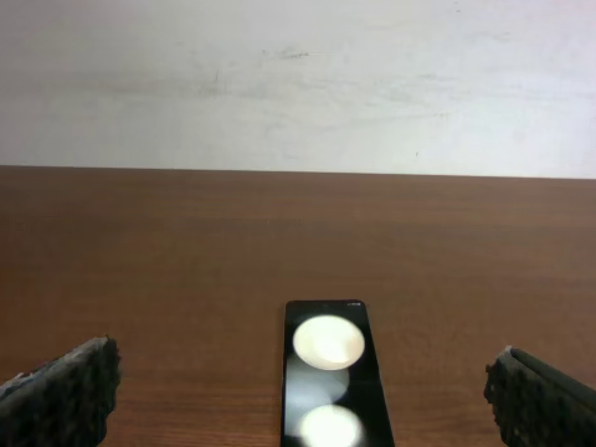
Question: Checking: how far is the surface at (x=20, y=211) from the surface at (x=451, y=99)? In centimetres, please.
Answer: 58.6

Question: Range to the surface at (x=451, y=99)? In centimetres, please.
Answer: 55.3

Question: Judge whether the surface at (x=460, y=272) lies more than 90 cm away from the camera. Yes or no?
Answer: no

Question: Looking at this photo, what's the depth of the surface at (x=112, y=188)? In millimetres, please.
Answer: 577

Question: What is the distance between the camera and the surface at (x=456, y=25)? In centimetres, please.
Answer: 50.6

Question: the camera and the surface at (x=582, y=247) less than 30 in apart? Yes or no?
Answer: yes

